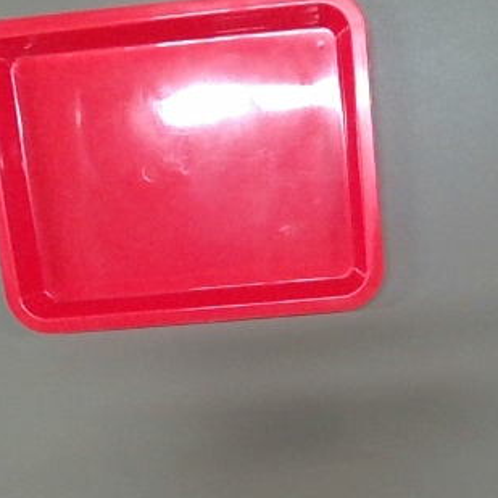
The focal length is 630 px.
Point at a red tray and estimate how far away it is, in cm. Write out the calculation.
Pixel: (178, 147)
Edge pixels: (162, 3), (191, 321)
Size in the image = sqrt((191 - 162)^2 + (321 - 3)^2) = 319 px
Physical size ≈ 26.1 cm
Depth = focal length * physical size / size in the image = 630 * 26.1 / 319 = 51.5 cm
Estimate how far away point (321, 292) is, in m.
0.544
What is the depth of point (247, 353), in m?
0.575
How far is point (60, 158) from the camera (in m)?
0.549
